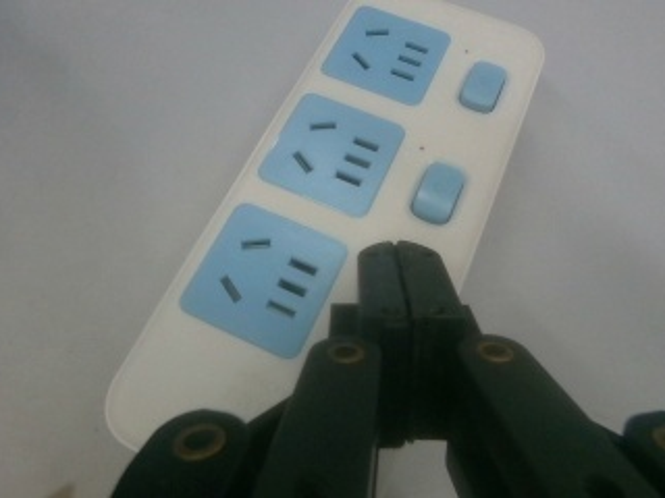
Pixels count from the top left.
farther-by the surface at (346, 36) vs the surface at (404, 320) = 0.07 metres.
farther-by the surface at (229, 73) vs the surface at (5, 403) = 0.04 metres.
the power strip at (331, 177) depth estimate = 0.13 metres.
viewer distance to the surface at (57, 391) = 0.14 metres.
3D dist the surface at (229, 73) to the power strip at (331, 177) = 0.08 metres.
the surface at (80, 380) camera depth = 0.14 metres.
